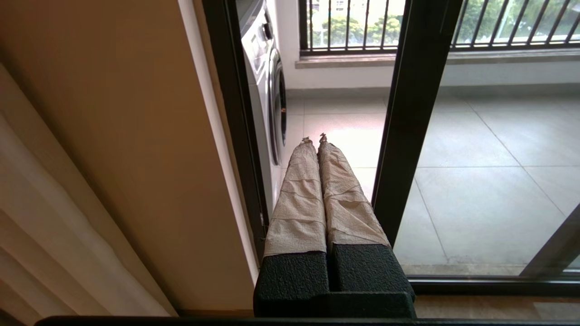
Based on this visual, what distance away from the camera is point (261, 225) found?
27.23 inches

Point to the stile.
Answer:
(408, 112)

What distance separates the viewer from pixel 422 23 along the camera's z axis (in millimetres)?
484

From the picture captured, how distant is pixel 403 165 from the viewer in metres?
0.682

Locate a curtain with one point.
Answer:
[54,226]

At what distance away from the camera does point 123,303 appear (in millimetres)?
488
